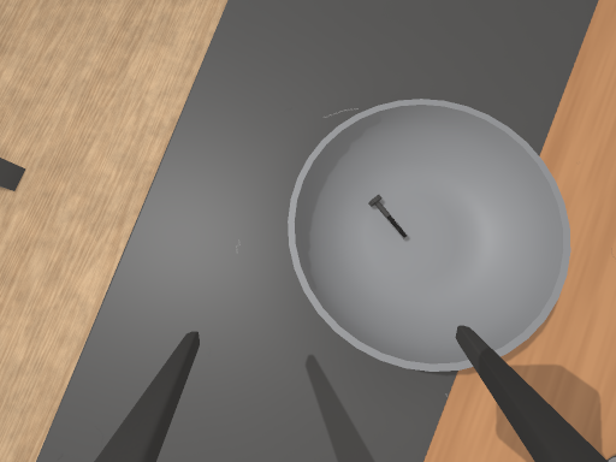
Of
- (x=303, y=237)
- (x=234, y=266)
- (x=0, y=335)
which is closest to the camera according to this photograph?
(x=303, y=237)

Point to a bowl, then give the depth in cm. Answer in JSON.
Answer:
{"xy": [452, 226], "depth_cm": 18.0}

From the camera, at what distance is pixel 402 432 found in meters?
0.17

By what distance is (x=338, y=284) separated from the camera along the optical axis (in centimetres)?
16.9

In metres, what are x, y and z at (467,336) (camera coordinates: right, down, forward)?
(0.048, 0.032, 0.104)

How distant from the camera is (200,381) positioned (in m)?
0.17

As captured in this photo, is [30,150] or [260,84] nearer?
[260,84]

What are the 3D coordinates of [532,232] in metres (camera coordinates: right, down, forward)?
(0.105, 0.001, 0.163)

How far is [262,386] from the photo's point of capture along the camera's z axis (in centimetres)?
17.2

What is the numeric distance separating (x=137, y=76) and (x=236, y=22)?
3.437 feet

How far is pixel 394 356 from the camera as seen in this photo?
0.14 m

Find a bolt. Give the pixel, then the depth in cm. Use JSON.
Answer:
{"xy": [386, 214], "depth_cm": 17.8}

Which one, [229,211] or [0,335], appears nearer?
[229,211]

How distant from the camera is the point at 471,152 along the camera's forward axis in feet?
0.57

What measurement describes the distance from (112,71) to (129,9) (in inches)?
9.06

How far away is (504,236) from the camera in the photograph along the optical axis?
171mm

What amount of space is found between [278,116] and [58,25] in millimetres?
1358

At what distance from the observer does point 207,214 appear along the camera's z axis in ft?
0.63

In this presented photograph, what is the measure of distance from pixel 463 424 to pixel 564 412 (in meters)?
0.05
